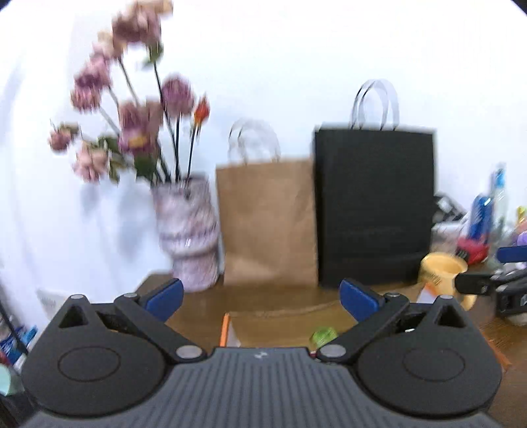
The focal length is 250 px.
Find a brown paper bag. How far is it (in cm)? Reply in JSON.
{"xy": [266, 200], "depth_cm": 50.3}
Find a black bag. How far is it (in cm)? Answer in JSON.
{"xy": [374, 177], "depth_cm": 42.9}
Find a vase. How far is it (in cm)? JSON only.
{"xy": [187, 222], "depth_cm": 46.4}
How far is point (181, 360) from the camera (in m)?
0.06
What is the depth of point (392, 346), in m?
0.06
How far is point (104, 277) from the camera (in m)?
0.67
